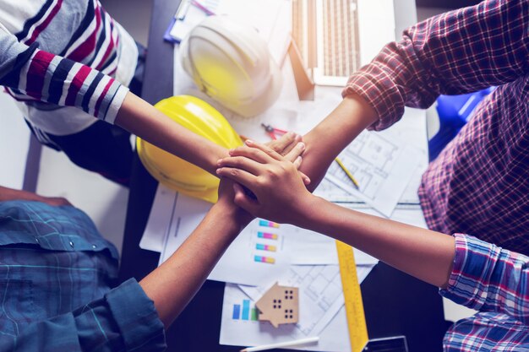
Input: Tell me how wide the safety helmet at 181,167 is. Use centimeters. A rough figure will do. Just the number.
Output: 22
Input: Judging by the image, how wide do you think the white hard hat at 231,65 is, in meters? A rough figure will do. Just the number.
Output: 0.25
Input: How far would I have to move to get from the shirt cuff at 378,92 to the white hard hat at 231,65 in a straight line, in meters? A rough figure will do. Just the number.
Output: 0.32
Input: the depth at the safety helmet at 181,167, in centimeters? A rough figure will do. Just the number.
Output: 124
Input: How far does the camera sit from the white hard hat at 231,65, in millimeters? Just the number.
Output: 1214
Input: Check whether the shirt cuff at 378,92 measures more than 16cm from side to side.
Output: No.
